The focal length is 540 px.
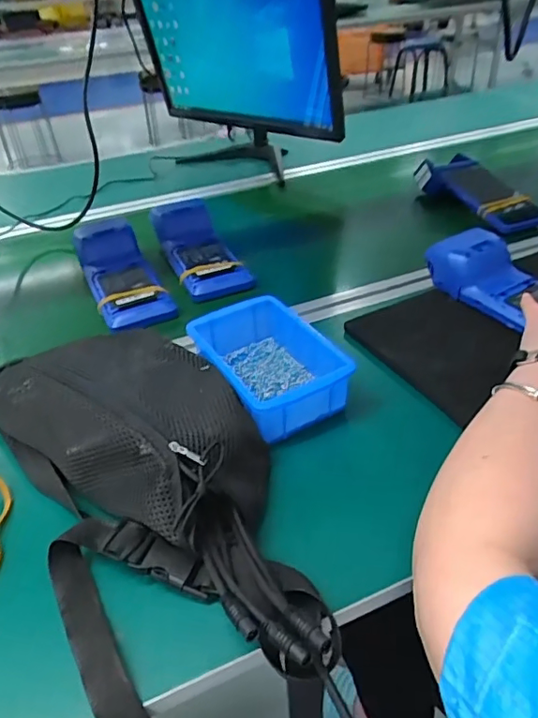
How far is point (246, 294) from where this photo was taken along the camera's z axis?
2.158 feet

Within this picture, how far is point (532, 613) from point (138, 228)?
2.517ft

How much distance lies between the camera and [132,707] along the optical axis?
30.3cm

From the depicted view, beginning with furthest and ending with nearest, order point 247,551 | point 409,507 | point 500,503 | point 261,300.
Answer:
point 261,300 → point 409,507 → point 247,551 → point 500,503

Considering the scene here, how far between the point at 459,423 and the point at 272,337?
0.660 feet

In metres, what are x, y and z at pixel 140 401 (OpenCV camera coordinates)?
(-0.094, 0.031, 0.393)

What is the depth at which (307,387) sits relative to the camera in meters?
0.430

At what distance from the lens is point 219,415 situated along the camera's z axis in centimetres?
40.7

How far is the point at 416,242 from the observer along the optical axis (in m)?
0.878

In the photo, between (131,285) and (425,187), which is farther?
(425,187)

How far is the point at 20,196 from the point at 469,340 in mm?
1169

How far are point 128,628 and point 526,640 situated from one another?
0.809ft

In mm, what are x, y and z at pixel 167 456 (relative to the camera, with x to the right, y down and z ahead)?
(-68, 65, 361)

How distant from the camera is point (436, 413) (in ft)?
1.544

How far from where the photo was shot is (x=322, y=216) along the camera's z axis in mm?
904

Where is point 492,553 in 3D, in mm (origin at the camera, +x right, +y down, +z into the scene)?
(120, 105, 288)

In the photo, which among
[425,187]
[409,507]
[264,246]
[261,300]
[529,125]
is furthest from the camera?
[529,125]

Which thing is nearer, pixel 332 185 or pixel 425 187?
pixel 425 187

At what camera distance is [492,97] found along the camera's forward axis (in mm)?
1195

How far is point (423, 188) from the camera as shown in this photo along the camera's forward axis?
0.861 metres

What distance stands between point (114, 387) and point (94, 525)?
100mm

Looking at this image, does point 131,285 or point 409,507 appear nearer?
point 409,507

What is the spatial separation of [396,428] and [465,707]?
24.5cm
